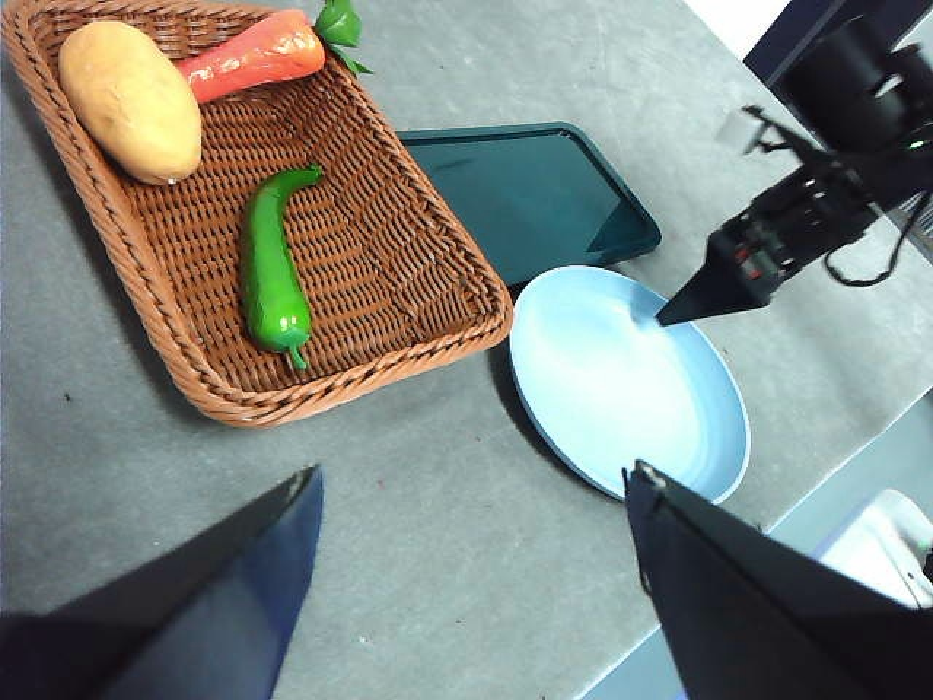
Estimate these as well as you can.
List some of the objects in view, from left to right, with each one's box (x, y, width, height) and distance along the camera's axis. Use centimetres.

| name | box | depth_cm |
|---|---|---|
| brown wicker basket | [3, 0, 509, 427] | 42.7 |
| yellow potato | [58, 20, 143, 164] | 34.4 |
| orange carrot | [176, 9, 149, 95] | 42.6 |
| green chili pepper | [241, 165, 81, 205] | 34.6 |
| dark green tray | [399, 122, 261, 162] | 57.4 |
| light blue plate | [510, 267, 239, 236] | 48.6 |

